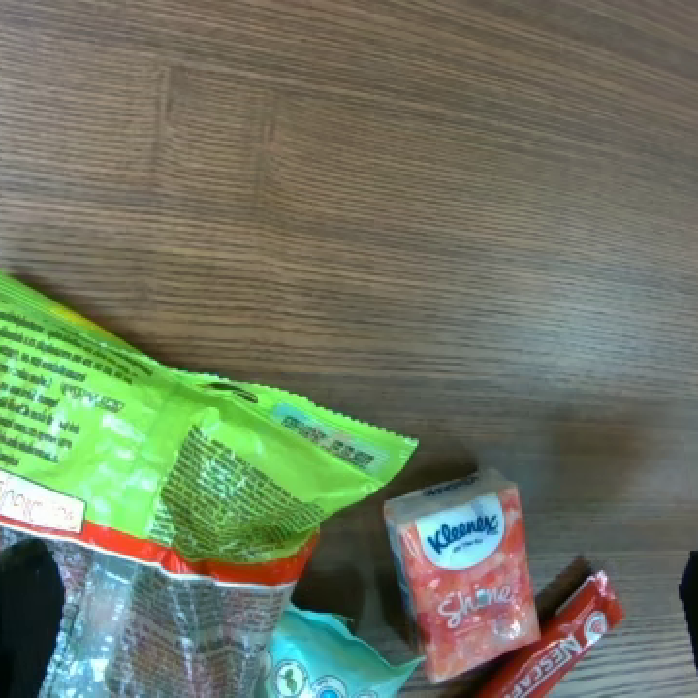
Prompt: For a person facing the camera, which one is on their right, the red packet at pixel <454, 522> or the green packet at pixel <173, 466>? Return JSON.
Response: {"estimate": "the green packet"}

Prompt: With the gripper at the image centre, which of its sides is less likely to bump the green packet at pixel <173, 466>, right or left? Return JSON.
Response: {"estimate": "right"}

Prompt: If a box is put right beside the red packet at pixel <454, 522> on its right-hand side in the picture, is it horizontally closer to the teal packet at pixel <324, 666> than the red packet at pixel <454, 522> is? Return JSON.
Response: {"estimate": "no"}

